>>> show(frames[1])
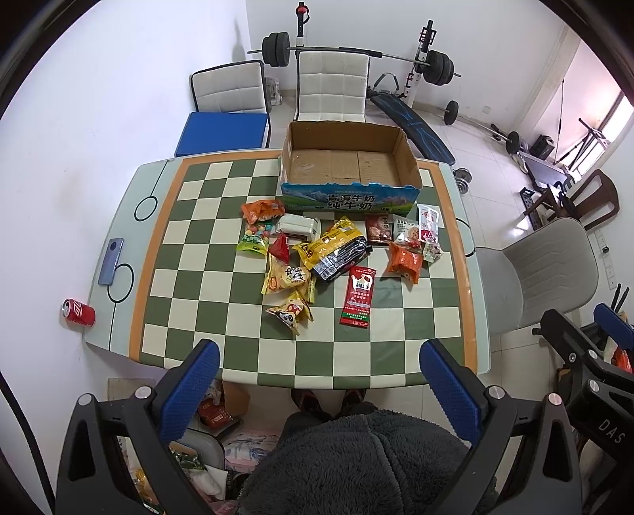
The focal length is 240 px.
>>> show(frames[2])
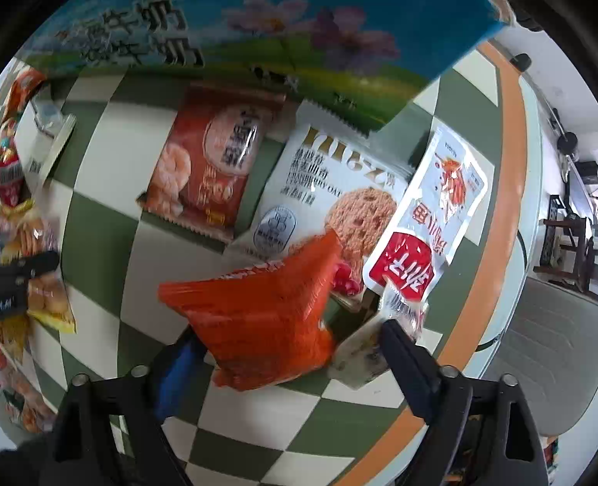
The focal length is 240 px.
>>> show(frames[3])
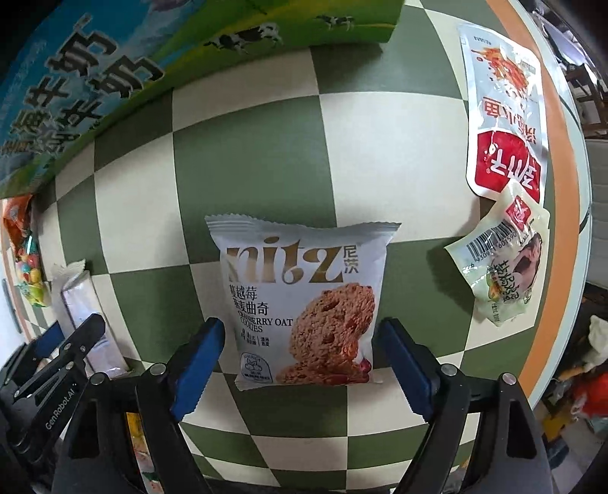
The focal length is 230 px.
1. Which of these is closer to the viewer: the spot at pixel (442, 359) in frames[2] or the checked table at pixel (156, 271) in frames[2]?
checked table at pixel (156, 271) in frames[2]
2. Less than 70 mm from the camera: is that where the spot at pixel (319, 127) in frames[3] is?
no
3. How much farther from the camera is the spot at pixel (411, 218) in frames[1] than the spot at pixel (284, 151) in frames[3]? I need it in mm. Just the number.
522
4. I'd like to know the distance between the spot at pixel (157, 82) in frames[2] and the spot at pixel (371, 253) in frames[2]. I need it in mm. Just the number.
178
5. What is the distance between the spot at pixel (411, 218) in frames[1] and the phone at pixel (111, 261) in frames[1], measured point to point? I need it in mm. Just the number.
900
